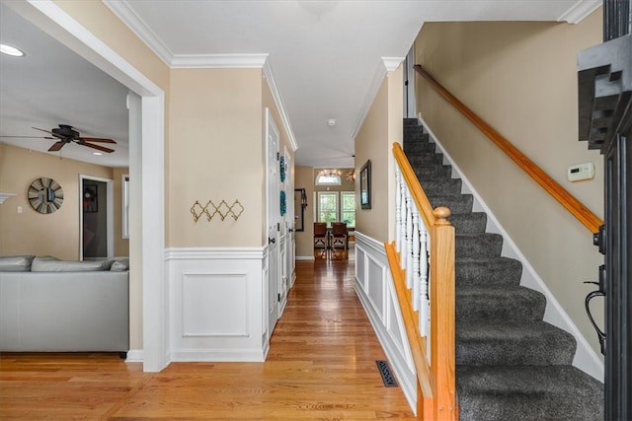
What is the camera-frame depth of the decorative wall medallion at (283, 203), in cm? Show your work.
Opposite edges: (283, 190), (283, 216)
Physical size parallel to the image plane ~ 34.7 cm
Size in the image = 216 - 190 = 26 px
Focal length ~ 290 px
Depth = focal length * physical size / size in the image = 290 * 34.7 / 26 = 387.0 cm
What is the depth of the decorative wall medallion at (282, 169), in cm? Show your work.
Opposite edges: (282, 155), (283, 182)
Physical size parallel to the image plane ~ 34.4 cm
Size in the image = sqrt((283 - 282)**2 + (182 - 155)**2) = 27 px
Depth = focal length * physical size / size in the image = 290 * 34.4 / 27 = 369.5 cm
